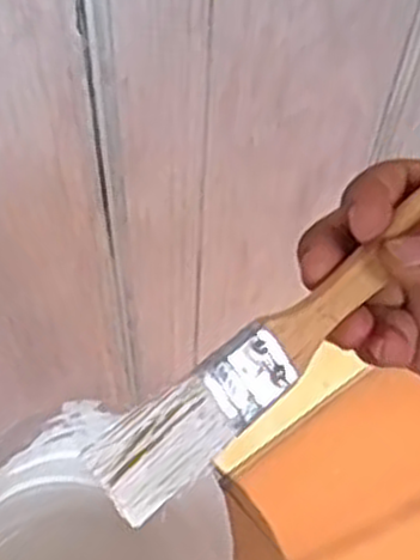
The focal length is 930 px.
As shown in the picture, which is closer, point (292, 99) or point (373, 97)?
point (292, 99)

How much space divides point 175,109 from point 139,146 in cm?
3.8

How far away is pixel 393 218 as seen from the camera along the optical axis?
11.34 inches

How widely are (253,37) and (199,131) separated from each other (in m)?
0.082

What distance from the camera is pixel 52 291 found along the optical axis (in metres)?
0.765

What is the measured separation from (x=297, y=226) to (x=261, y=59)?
0.271 meters

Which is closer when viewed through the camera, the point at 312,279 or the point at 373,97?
the point at 312,279

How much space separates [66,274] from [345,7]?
0.306 meters

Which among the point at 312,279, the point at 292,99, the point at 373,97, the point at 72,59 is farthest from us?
the point at 373,97

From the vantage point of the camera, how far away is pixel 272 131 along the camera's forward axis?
0.805 meters

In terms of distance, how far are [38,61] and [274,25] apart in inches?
8.14

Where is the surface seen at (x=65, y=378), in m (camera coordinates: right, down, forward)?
(-0.142, 0.097, 0.897)

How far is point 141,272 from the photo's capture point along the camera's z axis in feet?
2.713

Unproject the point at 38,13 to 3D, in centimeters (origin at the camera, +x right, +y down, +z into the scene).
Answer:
(-9.6, -14.8, 53.0)

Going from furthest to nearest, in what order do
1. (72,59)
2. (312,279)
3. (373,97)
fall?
(373,97)
(72,59)
(312,279)

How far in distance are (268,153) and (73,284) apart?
20.7 cm

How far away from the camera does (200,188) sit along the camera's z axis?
0.793 metres

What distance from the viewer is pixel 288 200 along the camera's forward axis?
3.022ft

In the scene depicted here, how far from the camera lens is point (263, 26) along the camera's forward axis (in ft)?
2.258

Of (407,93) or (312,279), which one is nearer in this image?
(312,279)

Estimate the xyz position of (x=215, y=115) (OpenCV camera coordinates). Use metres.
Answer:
(0.004, -0.126, 0.729)

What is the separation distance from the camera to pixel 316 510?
1268 millimetres

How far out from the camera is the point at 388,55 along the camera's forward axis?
0.857m
